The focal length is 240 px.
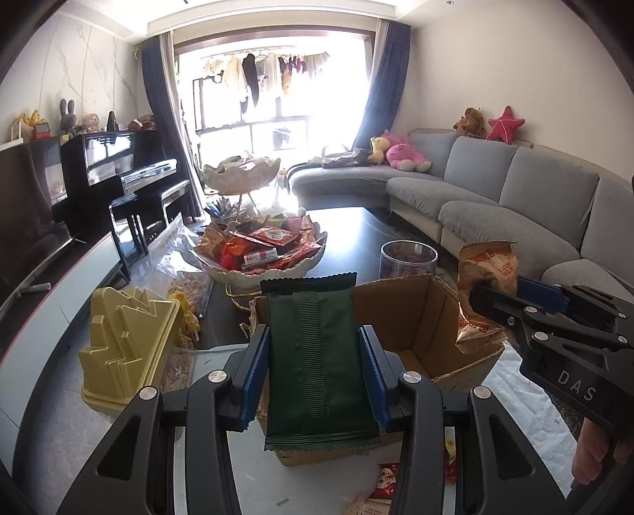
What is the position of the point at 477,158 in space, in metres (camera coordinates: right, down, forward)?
(1.248, -0.842, 1.402)

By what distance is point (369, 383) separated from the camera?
0.09 m

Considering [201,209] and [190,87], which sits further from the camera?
[190,87]

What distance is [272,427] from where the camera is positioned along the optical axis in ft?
0.30

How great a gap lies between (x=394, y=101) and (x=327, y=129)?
60.59 inches

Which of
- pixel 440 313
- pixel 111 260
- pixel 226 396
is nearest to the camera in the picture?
pixel 226 396

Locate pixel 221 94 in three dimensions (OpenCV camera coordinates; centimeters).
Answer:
(-129.0, -246.1, 260.1)

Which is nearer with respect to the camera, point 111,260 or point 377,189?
point 111,260

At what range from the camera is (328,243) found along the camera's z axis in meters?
0.73

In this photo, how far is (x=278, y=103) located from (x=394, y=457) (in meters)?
4.21

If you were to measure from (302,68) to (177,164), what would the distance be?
2.04m

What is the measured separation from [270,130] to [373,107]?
6.362 ft

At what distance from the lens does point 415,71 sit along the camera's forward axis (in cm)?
196.8

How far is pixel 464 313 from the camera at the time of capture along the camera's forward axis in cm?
13.3

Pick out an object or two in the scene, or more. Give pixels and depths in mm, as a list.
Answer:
- dark green snack packet [317, 356]: 105 mm
- yellow-lidded jar [126, 352]: 211 mm
- open cardboard box [413, 317]: 319 mm

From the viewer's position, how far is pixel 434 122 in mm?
2053

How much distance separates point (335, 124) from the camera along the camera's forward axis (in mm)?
3275

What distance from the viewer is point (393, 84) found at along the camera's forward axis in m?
2.06
